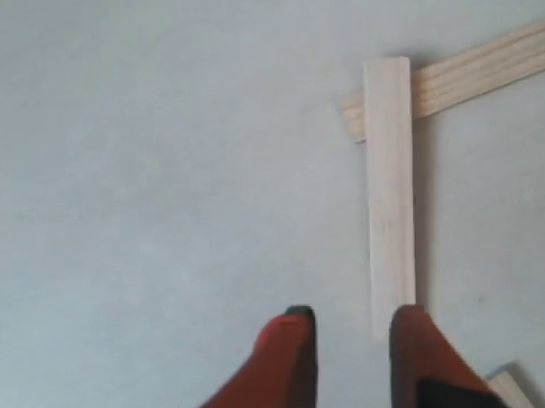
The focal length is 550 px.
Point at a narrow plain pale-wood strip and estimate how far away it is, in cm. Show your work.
Pixel: (388, 83)
Endpoints: (369, 198), (412, 197)
Size in the image = √((412 − 369)² + (198 − 197)²) = 43 px
True size ≈ 1.6 cm
Depth = focal length × true size / size in the image = 550 × 1.6 / 43 = 20.5 cm
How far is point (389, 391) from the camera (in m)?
0.213
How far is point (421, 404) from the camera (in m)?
0.083
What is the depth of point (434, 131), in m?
0.214
